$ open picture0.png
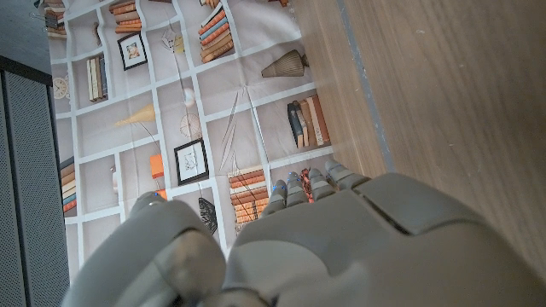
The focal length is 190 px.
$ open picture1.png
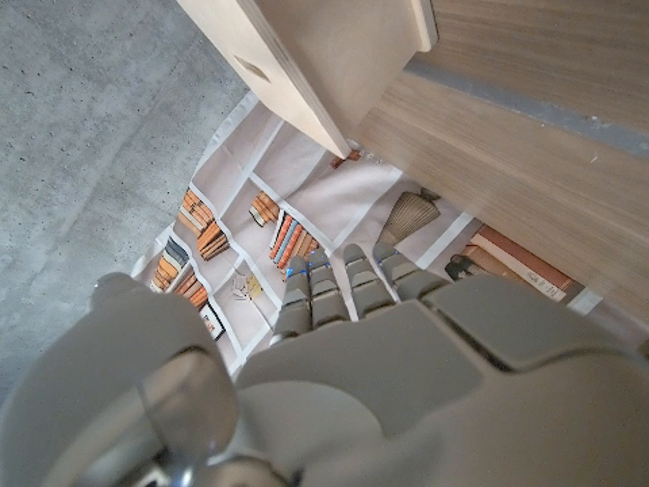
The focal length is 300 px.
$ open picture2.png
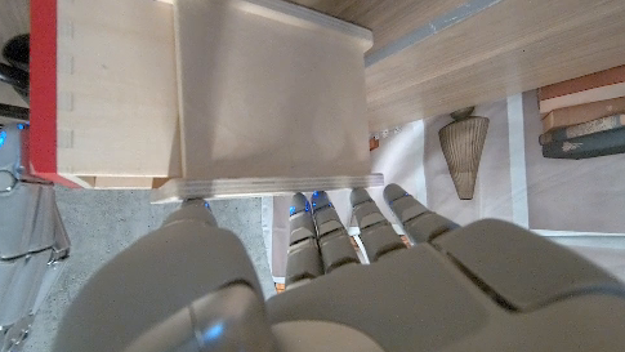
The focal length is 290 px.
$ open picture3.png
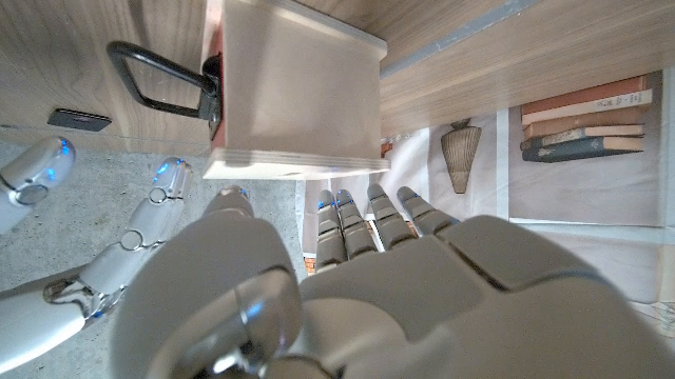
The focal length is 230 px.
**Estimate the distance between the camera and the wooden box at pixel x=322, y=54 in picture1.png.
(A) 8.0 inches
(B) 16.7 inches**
(A) 8.0 inches

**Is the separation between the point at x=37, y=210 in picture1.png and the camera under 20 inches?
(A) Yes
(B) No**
(B) No

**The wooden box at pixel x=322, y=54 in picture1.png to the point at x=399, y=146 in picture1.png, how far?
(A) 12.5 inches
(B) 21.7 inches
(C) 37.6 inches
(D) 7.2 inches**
(A) 12.5 inches

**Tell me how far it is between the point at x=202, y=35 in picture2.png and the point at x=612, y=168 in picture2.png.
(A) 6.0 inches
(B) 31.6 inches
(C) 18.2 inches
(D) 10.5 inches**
(C) 18.2 inches

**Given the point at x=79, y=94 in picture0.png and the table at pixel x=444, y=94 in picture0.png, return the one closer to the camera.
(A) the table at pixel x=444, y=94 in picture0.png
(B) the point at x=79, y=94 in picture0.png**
(A) the table at pixel x=444, y=94 in picture0.png

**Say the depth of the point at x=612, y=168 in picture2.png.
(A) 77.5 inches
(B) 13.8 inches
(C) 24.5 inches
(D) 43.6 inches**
(B) 13.8 inches

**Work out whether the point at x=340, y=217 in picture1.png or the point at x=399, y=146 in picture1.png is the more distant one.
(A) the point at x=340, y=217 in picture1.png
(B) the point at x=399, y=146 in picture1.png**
(A) the point at x=340, y=217 in picture1.png

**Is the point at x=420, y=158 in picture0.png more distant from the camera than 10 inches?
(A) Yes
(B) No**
(B) No

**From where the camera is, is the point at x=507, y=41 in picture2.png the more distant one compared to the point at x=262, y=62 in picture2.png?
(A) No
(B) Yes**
(B) Yes

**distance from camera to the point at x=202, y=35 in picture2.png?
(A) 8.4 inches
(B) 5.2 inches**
(B) 5.2 inches

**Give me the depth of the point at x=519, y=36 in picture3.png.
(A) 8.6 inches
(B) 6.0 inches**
(A) 8.6 inches

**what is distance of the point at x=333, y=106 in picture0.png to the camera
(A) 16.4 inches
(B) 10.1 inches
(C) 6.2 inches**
(A) 16.4 inches

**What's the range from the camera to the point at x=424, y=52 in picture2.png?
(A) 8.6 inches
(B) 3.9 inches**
(A) 8.6 inches

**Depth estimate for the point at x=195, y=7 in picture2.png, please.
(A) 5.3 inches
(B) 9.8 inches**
(A) 5.3 inches

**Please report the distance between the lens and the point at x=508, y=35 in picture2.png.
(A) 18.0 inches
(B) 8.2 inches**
(B) 8.2 inches

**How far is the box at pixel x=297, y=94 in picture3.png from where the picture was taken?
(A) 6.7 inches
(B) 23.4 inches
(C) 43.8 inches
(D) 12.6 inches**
(A) 6.7 inches

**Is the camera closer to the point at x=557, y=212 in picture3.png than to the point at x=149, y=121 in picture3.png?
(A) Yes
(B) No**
(A) Yes

